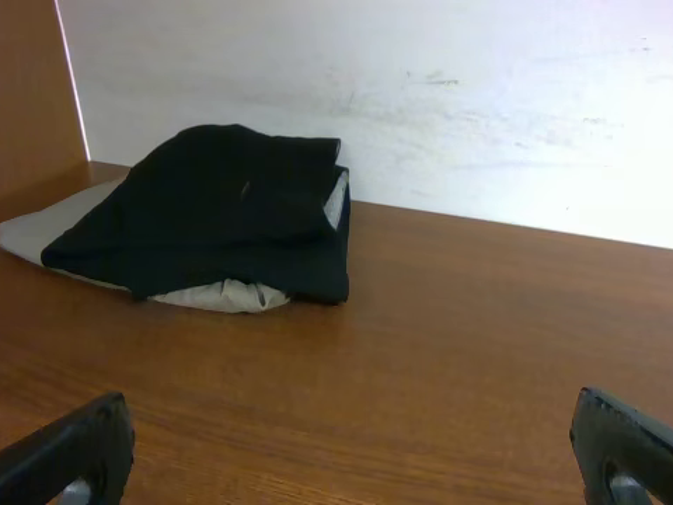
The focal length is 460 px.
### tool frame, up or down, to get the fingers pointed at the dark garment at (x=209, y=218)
It's down.

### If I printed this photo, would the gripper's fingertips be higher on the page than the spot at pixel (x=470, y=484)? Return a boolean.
True.

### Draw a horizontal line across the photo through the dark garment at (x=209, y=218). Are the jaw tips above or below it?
The jaw tips appear below the dark garment at (x=209, y=218) in the photo.

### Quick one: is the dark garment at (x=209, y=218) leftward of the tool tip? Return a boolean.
True

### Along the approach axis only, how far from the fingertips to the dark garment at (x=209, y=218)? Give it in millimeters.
353 millimeters from the fingertips.

